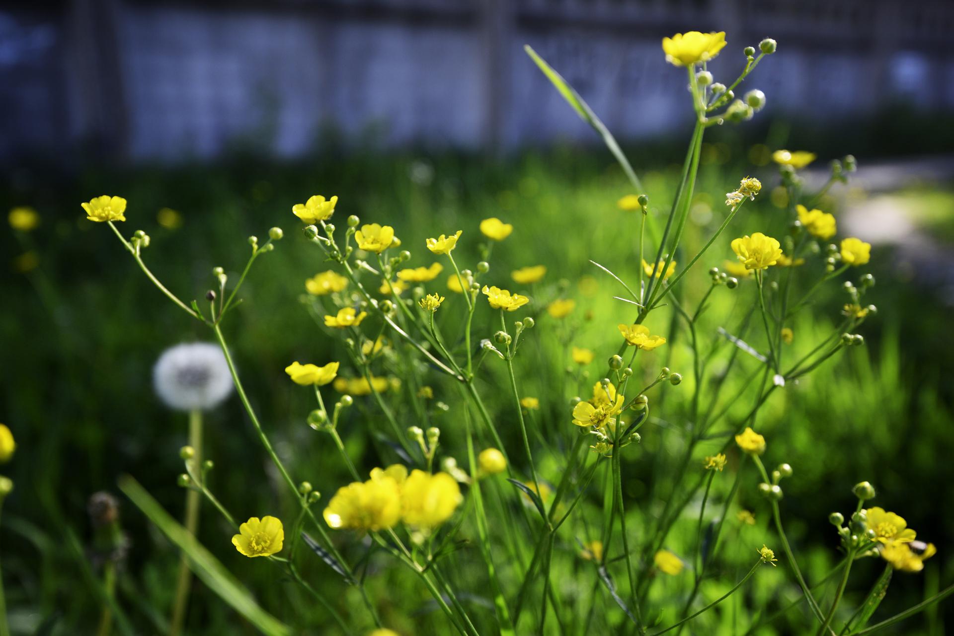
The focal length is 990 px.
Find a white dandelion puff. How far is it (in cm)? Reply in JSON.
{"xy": [192, 377], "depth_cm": 64.5}
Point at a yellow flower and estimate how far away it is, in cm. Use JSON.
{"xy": [366, 504], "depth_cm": 27.0}
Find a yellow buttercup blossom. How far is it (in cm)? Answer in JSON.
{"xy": [692, 47], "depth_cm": 31.8}
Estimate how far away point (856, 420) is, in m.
0.78
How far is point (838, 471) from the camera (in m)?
0.76
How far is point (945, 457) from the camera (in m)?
0.75
